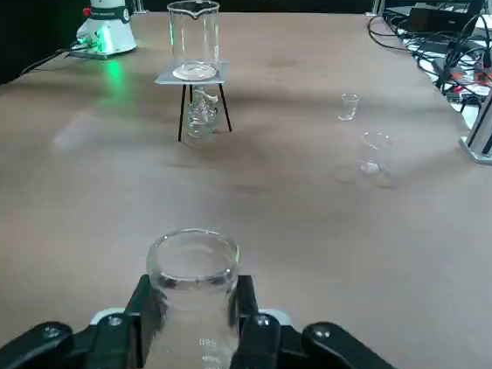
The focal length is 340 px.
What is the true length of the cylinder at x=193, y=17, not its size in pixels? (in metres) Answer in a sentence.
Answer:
The overall length of the cylinder at x=193, y=17 works out to 0.136 metres.
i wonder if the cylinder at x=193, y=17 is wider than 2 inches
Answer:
yes
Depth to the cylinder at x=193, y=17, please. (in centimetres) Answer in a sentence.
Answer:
From the viewpoint of this photo, the cylinder at x=193, y=17 is 55.9 centimetres away.
